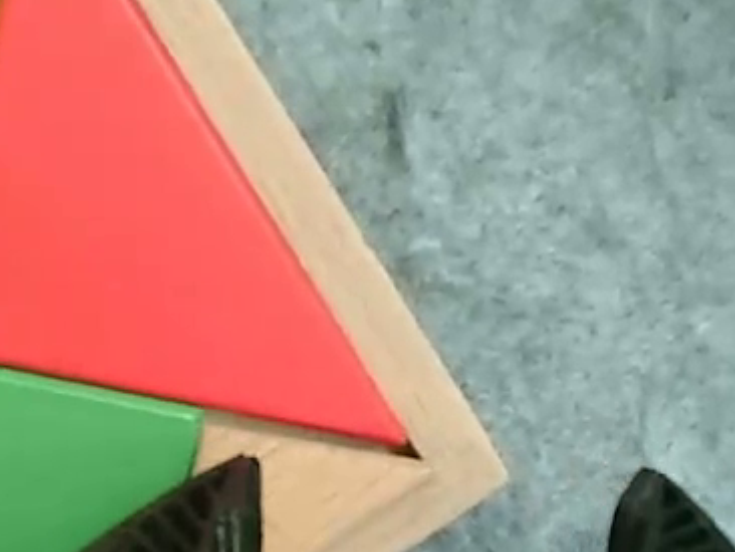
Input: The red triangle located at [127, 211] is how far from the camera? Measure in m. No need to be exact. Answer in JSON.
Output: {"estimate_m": 0.12}
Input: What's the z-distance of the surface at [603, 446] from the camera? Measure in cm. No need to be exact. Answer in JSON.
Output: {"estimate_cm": 15}
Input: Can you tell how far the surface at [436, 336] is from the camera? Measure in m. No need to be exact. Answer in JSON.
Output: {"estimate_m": 0.14}
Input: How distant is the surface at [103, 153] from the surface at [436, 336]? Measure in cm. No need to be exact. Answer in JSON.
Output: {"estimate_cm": 6}
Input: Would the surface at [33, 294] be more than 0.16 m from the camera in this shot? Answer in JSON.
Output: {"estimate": false}
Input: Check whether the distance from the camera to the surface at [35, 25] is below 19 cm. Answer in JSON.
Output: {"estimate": true}
